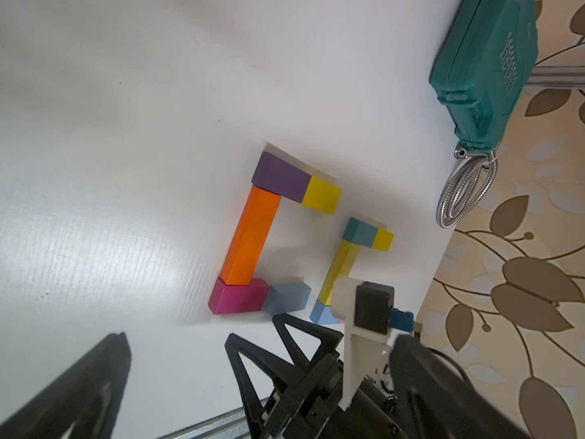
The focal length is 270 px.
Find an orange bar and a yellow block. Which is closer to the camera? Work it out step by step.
Orange bar: pixel (259, 211), depth ≈ 25.0 cm
Yellow block: pixel (343, 260), depth ≈ 36.8 cm
Comparison: 25.0 < 36.8
Closer to the camera: orange bar
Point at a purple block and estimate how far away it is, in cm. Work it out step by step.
Pixel: (278, 177)
Endpoints: (275, 193), (287, 162)
Size in pixels = √((287 − 275)² + (193 − 162)²) = 33 px
Real size ≈ 2.9 cm
Distance = focal length × real size / size in pixels = 270 × 2.9 / 33 = 23.7 cm
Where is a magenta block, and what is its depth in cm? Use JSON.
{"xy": [233, 299], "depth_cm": 26.0}
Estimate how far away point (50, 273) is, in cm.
17.4
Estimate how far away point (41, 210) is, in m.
0.162
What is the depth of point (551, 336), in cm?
57.8
